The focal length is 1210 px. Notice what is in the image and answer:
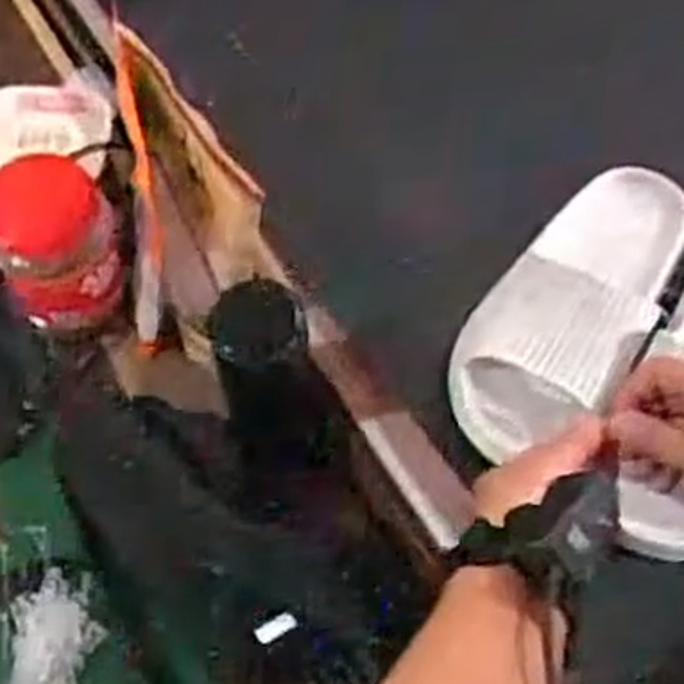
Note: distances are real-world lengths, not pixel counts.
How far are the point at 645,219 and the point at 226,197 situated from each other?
0.316 m

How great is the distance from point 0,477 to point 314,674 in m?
0.283

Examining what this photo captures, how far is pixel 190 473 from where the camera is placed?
83.1 centimetres

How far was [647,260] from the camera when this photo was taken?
0.896 m

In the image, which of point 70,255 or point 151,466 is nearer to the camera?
point 151,466

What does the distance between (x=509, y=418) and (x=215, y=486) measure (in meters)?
0.208

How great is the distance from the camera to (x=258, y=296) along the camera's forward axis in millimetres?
815

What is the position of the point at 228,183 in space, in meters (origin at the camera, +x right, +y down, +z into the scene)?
(-0.073, -0.102, 0.782)

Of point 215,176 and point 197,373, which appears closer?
point 215,176

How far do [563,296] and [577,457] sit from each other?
0.154 m

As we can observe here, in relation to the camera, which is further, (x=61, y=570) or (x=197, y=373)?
(x=197, y=373)

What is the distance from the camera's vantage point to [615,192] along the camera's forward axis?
89.0cm

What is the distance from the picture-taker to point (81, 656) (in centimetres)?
82.1

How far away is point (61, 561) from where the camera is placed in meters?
0.850

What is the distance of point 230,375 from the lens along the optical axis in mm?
821

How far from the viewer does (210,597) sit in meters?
0.827

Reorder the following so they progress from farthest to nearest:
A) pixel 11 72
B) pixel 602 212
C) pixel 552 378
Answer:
pixel 11 72 > pixel 602 212 > pixel 552 378

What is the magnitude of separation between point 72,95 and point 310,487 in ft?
1.415

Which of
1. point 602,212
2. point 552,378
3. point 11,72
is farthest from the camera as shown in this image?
point 11,72

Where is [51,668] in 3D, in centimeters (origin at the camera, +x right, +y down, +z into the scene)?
(-20.0, 22.5, 82.0)

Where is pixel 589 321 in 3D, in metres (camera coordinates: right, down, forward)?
(0.162, -0.013, 0.793)

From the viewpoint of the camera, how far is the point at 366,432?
831 mm

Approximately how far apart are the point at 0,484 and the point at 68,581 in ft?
0.342
